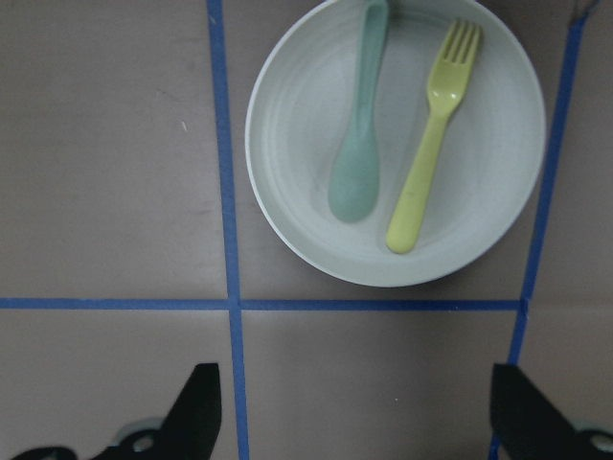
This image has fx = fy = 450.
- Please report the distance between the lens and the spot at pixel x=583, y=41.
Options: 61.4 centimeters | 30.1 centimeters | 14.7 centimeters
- 30.1 centimeters
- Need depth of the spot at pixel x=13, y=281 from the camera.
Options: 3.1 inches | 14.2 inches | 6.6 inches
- 14.2 inches
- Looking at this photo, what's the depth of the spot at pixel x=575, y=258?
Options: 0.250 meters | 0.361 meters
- 0.361 meters
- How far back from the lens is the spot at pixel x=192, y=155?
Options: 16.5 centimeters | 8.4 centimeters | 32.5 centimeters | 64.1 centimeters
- 32.5 centimeters
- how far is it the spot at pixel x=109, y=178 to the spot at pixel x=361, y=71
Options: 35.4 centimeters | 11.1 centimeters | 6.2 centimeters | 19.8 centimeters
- 19.8 centimeters
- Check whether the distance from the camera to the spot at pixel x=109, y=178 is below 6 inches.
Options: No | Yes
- No
